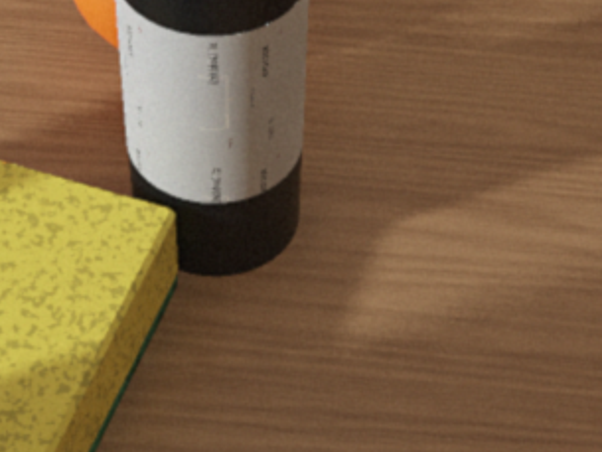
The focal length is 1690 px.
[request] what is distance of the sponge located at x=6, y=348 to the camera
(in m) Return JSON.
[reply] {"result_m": 0.52}
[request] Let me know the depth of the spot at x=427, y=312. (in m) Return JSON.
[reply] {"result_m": 0.58}
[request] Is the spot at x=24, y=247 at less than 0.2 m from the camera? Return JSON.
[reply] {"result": false}
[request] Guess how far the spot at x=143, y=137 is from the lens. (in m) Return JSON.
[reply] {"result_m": 0.55}
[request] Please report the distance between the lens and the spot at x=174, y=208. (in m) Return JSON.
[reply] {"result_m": 0.57}
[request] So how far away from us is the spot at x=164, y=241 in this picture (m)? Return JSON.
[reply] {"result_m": 0.55}
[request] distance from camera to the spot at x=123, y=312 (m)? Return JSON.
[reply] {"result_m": 0.53}
